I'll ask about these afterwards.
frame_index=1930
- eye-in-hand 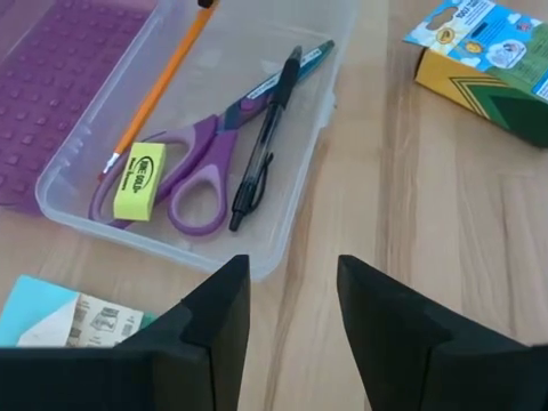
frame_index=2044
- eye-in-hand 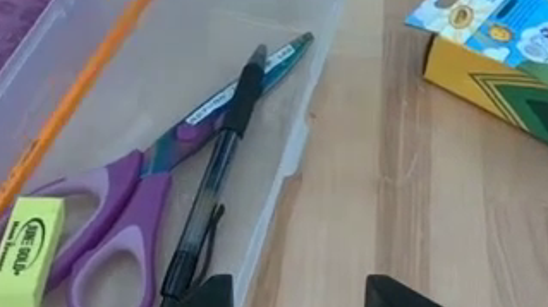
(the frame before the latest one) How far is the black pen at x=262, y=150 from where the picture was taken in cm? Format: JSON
{"result_cm": 22.7}
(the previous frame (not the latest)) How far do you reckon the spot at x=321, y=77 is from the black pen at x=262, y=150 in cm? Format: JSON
{"result_cm": 8.0}
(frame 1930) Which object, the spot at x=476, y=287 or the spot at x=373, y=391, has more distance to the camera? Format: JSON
{"result": "spot at x=476, y=287"}
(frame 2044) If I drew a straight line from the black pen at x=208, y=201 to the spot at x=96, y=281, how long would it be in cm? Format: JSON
{"result_cm": 5.5}
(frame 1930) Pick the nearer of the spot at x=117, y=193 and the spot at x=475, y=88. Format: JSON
{"result": "spot at x=117, y=193"}
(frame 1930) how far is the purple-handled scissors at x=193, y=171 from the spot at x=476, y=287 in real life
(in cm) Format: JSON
{"result_cm": 16.9}
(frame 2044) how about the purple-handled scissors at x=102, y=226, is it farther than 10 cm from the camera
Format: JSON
{"result": true}
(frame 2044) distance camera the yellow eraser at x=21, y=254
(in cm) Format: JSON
{"result_cm": 20.1}
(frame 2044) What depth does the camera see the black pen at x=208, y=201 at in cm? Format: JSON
{"result_cm": 23.2}
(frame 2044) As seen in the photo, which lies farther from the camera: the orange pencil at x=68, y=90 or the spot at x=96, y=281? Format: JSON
{"result": "orange pencil at x=68, y=90"}
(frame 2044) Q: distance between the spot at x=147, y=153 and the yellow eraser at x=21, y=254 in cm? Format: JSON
{"result_cm": 6.9}
